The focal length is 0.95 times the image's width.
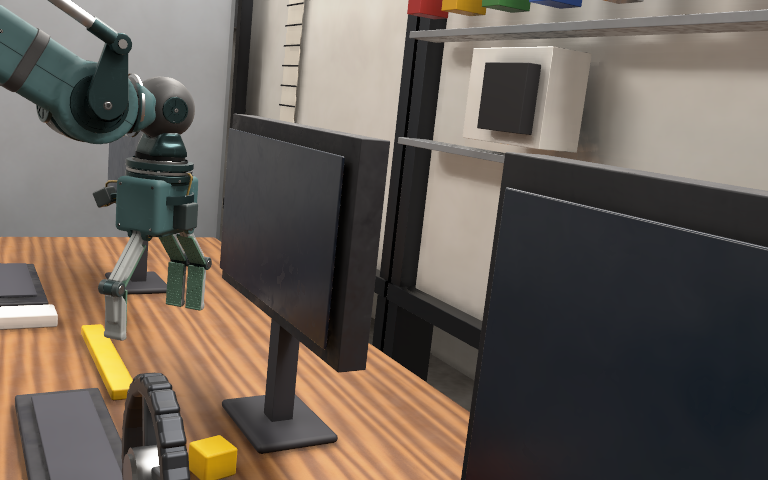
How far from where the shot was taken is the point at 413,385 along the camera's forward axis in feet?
5.604

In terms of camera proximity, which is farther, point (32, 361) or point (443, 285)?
point (443, 285)

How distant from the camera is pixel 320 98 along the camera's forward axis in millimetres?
3120

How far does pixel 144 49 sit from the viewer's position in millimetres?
3355

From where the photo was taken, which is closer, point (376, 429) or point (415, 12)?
point (376, 429)

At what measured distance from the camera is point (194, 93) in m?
3.508

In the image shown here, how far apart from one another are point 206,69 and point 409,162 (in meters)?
1.546

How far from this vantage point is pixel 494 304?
0.667m

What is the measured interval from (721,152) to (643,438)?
113.4 cm

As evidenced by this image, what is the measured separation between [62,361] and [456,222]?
1185mm

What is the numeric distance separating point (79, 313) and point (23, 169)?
1.548 metres

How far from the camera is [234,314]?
2.100m

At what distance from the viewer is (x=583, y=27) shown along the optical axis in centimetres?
161.3

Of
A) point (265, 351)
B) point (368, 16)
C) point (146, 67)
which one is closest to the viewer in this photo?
point (265, 351)

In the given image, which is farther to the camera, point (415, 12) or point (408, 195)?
point (408, 195)

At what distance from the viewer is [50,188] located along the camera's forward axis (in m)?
3.280

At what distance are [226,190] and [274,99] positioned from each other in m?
2.117

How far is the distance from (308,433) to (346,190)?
0.515 metres

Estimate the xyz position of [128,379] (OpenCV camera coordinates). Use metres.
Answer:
(-0.524, 0.286, 1.504)

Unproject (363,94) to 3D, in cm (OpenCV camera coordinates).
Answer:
(-7.8, -55.4, 279.2)

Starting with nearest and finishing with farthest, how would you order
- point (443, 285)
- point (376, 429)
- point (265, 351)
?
point (376, 429) → point (265, 351) → point (443, 285)

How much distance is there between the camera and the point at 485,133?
72.70 inches

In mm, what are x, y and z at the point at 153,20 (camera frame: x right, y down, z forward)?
(-1052, -1002, 3348)
